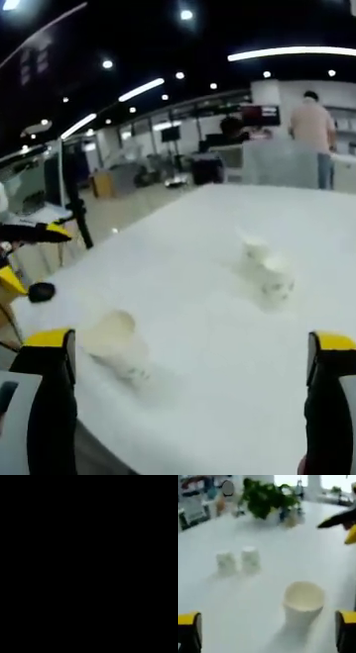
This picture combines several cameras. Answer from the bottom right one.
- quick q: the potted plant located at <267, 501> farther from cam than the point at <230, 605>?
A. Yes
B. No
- A
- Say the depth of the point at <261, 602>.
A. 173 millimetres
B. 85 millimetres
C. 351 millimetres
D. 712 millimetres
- C
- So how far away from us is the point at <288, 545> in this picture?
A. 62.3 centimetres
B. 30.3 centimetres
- A
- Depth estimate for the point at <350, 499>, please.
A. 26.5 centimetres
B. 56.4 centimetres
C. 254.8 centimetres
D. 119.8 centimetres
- C
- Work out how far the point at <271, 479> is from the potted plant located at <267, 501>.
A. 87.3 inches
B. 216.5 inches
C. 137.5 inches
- B
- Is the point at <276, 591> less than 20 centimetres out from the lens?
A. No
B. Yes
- A
